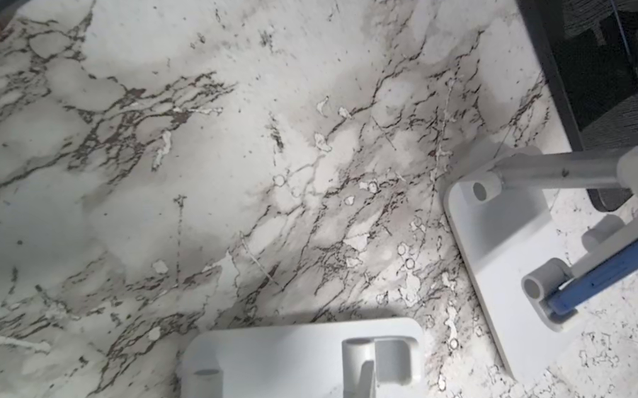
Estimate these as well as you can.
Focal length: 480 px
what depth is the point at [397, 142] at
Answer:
Approximately 0.237 m.
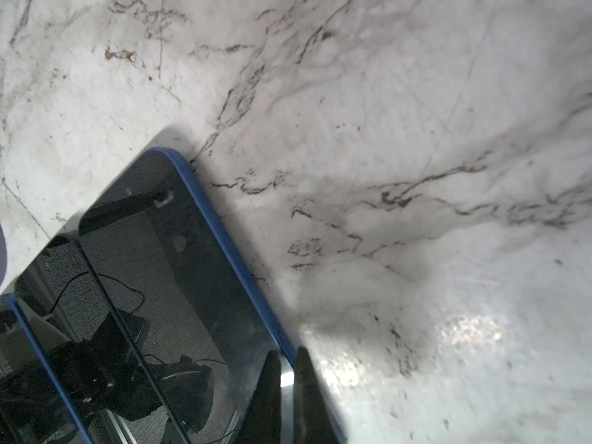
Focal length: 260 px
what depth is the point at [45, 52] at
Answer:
Approximately 0.125 m.
